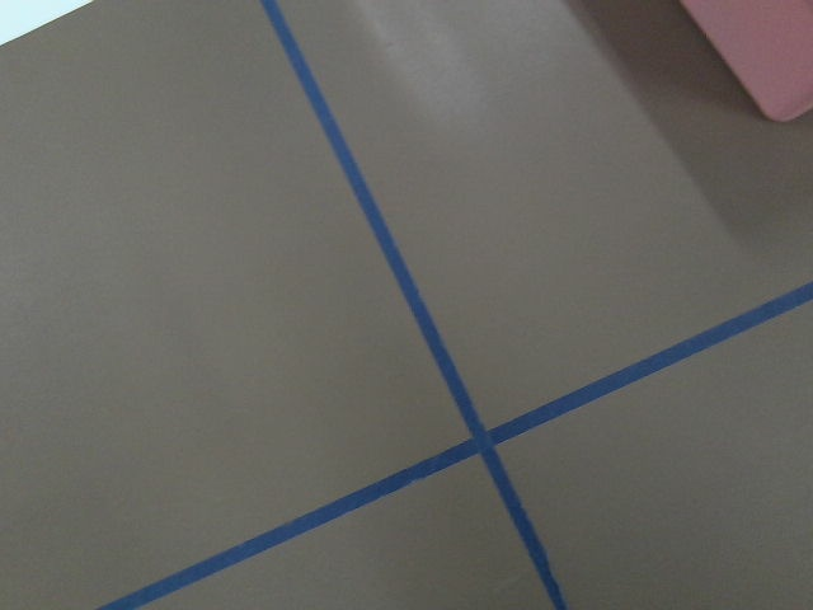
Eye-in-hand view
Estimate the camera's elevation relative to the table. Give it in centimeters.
38.1 centimetres
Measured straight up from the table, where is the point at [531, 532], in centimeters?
0.0 centimetres
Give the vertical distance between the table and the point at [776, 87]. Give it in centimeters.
3.0 centimetres
